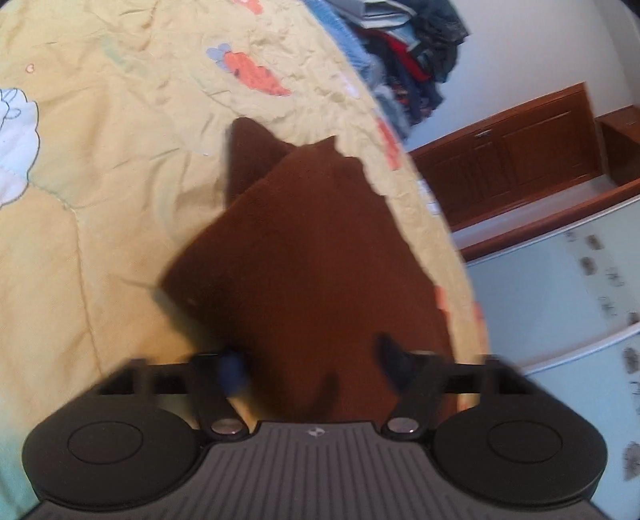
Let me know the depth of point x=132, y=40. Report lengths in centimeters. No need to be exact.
Around 13 centimeters

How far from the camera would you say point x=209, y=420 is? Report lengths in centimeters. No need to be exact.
Around 6 centimeters

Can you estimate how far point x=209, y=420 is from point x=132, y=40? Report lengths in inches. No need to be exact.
Around 9 inches

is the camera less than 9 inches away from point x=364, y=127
Nope

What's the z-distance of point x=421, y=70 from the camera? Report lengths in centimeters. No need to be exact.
Around 148 centimeters

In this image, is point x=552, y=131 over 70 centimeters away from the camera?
Yep

